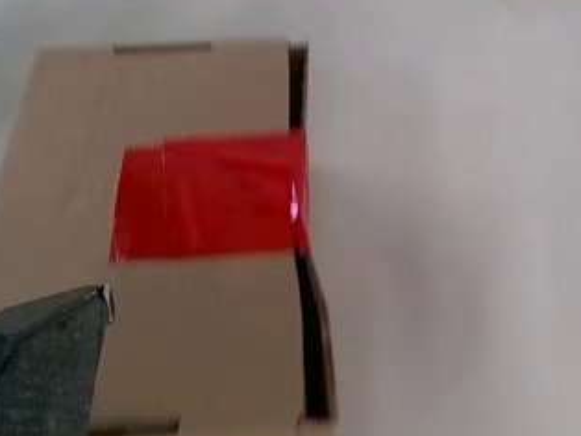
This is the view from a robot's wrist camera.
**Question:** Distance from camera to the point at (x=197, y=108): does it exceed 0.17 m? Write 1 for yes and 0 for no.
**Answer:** 1

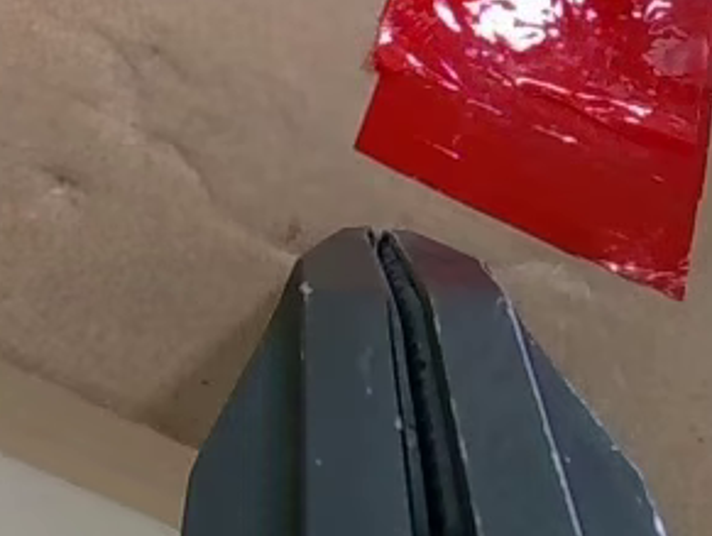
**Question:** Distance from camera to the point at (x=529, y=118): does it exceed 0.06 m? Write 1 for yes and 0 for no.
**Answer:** 1

